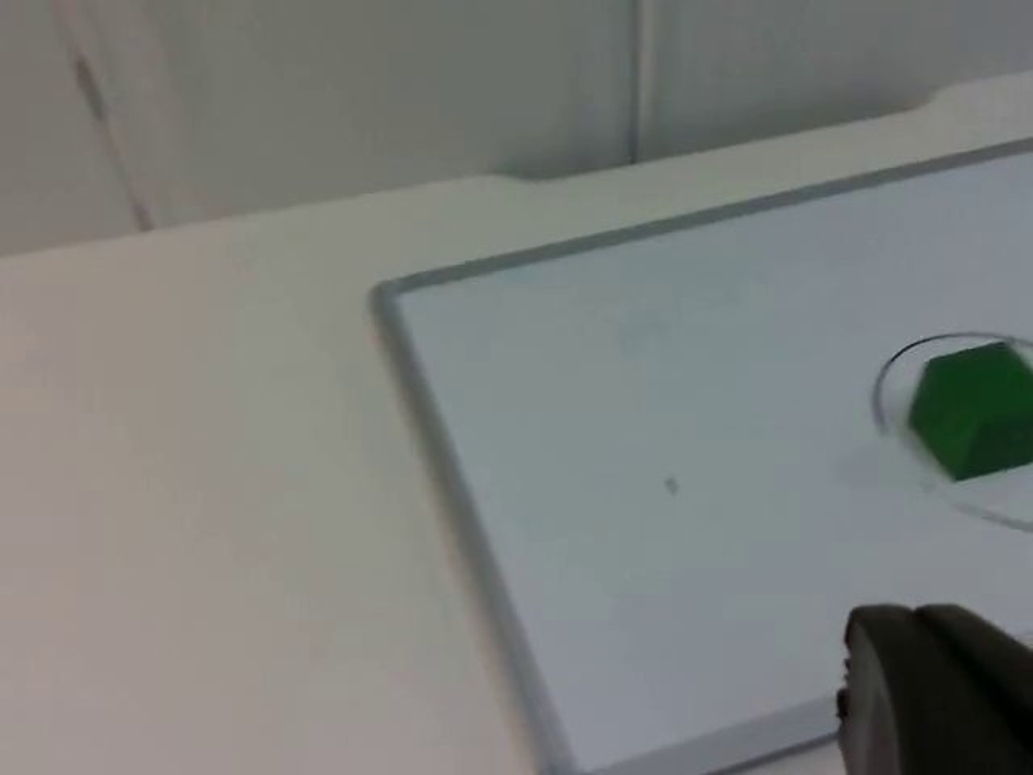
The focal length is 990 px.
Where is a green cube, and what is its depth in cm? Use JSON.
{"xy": [970, 418], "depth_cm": 50.4}
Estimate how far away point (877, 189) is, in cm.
74.5
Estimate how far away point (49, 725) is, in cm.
44.7
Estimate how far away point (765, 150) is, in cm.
80.8
